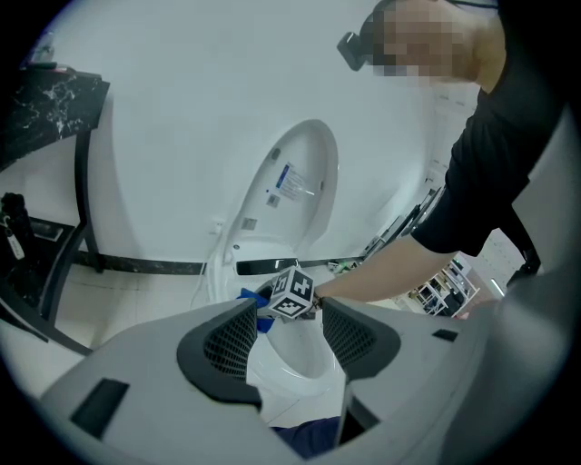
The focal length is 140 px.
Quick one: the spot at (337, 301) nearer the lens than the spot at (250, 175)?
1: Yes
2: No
1
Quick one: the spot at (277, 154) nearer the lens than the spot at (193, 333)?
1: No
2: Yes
1
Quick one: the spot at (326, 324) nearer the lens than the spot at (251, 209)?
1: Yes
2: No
1
